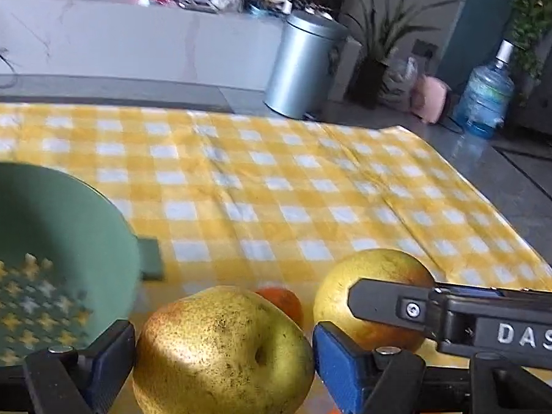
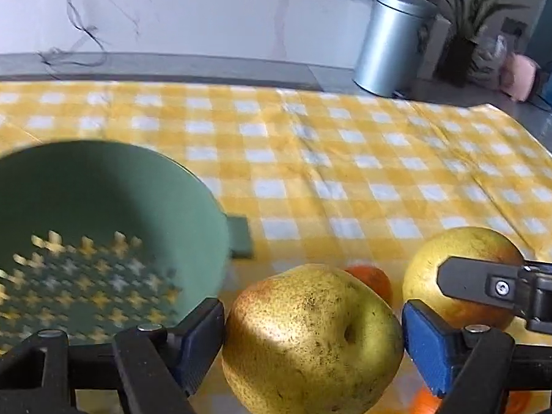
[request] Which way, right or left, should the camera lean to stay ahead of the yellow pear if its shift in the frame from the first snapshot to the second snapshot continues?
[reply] Right.
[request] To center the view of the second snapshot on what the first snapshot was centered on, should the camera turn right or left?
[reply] Right.
